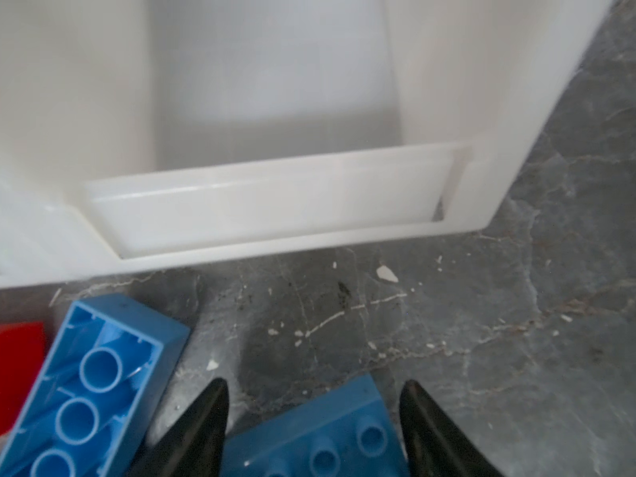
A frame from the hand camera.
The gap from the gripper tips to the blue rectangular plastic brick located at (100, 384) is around 6.8 cm.
